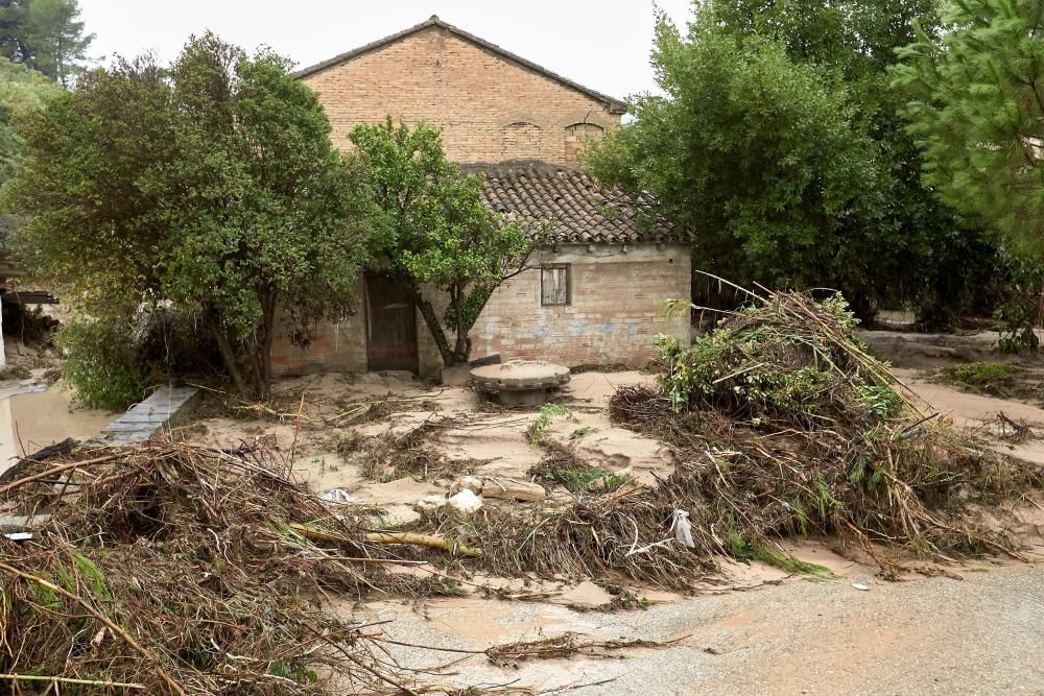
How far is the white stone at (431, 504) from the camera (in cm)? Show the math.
Opposite edges: (415, 504), (447, 502)
Actual span ≈ 32.4 cm
Span in pixels = √((447 − 415)² + (504 − 502)²) = 32 px
Focal length ≈ 830 px
Depth = focal length × actual span ÷ span in pixels = 830 × 32.4 ÷ 32 = 840.4 cm
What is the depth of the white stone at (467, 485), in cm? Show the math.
Opposite edges: (450, 485), (482, 485)
Actual span ≈ 33.7 cm
Span in pixels = 482 − 450 = 32 px
Depth = focal length × actual span ÷ span in pixels = 830 × 33.7 ÷ 32 = 874.1 cm
